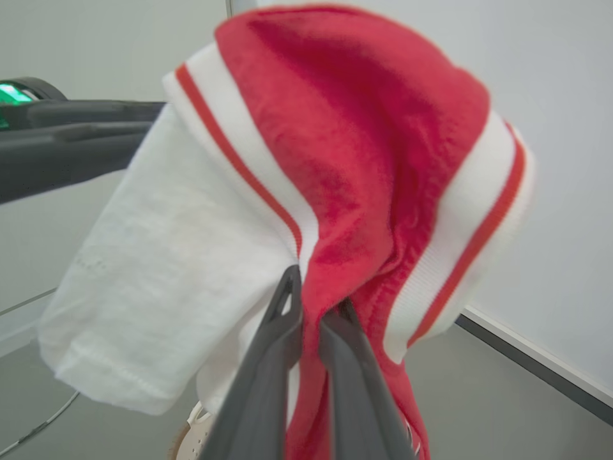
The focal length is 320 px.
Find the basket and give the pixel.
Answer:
[191,433]

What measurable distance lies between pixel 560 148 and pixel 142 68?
2.497 ft

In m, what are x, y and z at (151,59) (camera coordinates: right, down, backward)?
(-0.307, -0.337, -0.640)

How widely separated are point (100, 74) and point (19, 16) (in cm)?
13.4

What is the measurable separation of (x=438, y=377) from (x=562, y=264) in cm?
33.1

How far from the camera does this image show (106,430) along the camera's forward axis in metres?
0.51

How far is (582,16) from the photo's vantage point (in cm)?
40.3

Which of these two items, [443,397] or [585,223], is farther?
[443,397]

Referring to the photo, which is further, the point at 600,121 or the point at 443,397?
the point at 443,397

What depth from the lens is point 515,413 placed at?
1.837 ft

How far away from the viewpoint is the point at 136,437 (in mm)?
533

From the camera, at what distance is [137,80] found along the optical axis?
0.64m

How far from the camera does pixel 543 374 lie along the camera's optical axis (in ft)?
1.98

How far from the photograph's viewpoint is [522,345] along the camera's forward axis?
2.022 feet

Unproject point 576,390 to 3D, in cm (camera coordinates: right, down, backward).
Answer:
(53.3, 31.5, -55.4)

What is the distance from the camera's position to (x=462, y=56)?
55.4 centimetres

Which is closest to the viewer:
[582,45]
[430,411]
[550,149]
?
[582,45]

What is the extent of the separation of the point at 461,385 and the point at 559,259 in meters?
0.32
